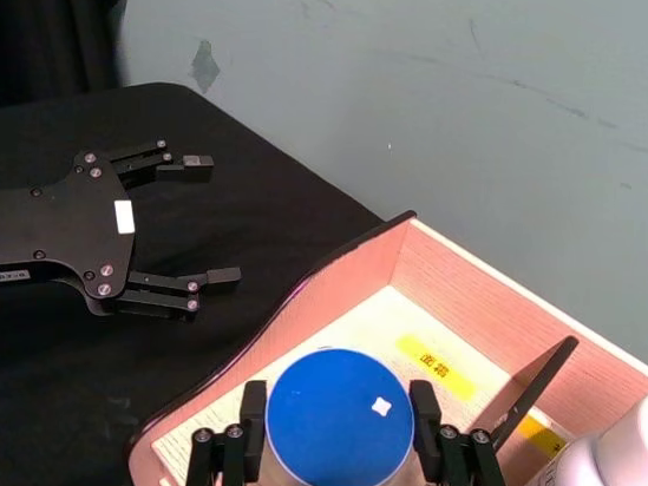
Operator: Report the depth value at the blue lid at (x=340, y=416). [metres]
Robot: Approx. 0.148 m
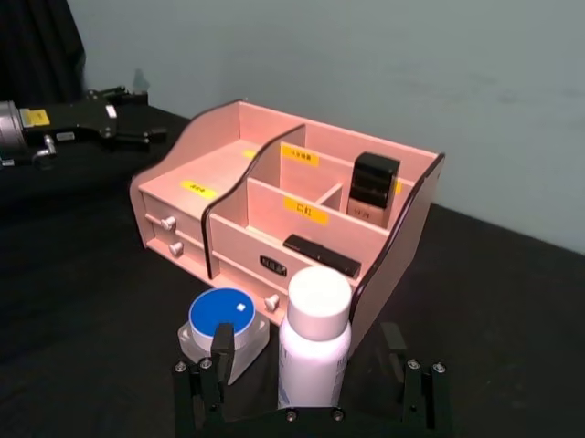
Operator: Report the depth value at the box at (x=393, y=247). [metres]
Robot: Approx. 0.304 m
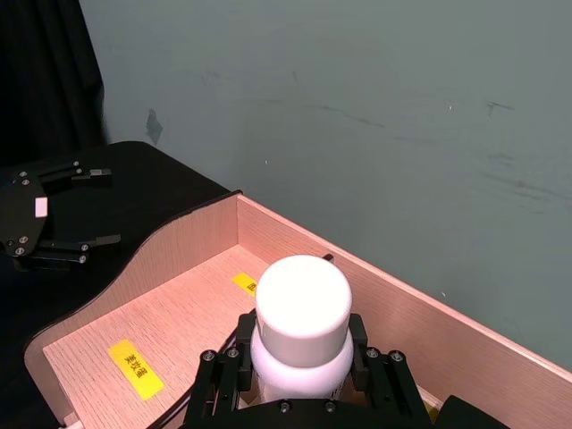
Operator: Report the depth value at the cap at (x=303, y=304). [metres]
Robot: Approx. 0.119 m
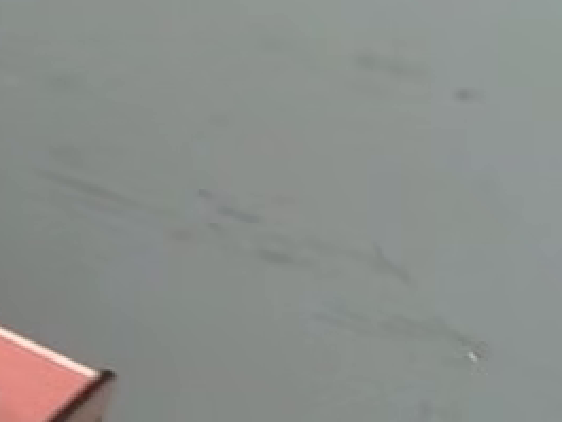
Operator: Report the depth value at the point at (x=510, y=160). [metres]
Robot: Approx. 0.455 m
